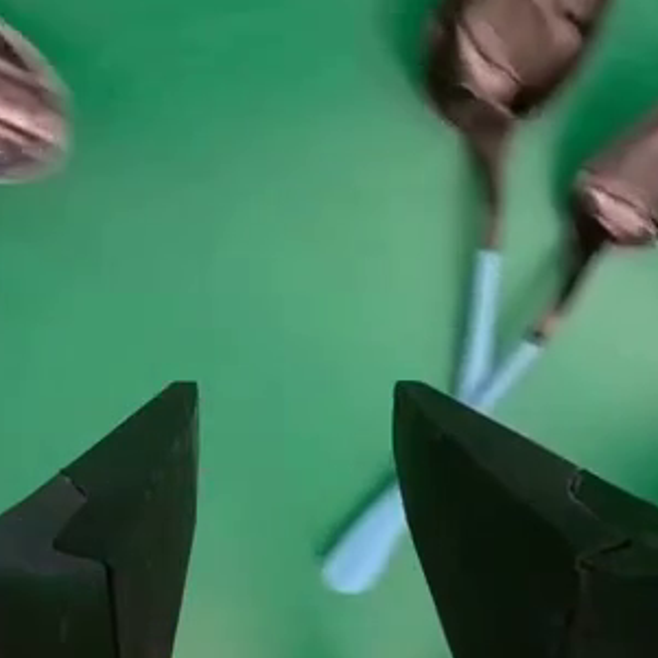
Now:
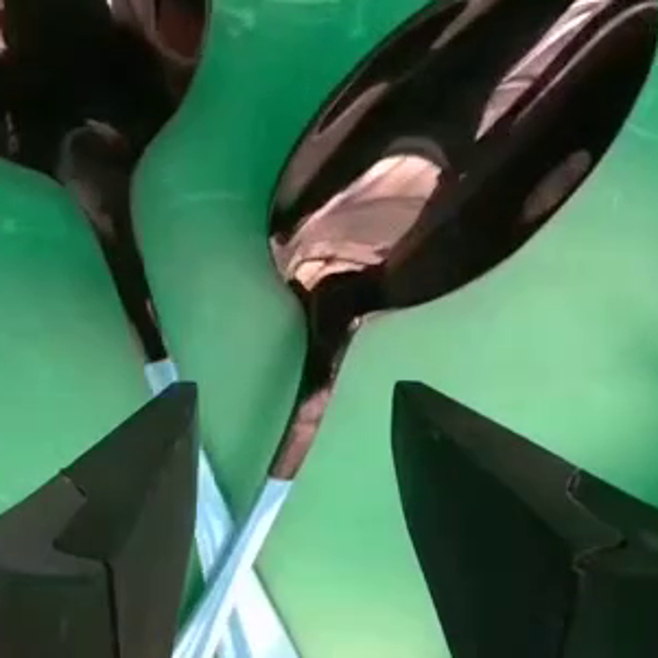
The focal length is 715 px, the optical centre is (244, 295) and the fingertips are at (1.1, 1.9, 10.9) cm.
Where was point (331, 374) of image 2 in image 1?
[579, 279]
